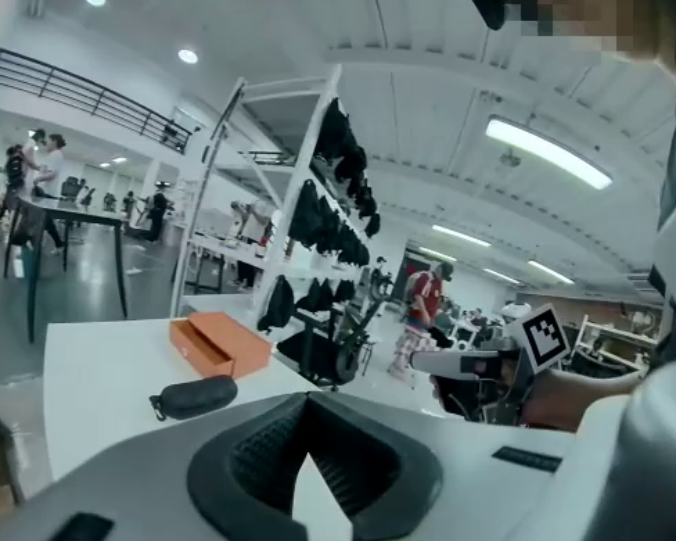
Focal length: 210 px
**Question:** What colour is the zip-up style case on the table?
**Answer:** Dark grey or black

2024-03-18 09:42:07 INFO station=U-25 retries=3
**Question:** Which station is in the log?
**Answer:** U-25

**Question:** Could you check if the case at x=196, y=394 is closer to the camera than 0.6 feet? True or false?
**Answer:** False

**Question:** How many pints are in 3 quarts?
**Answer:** There are 6 pints in 3 quarts.

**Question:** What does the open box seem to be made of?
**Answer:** It seems to be made of cardboard.

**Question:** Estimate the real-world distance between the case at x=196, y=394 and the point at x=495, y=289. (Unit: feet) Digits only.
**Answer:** 19.0

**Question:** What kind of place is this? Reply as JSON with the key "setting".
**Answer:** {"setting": "large indoor workspace"}

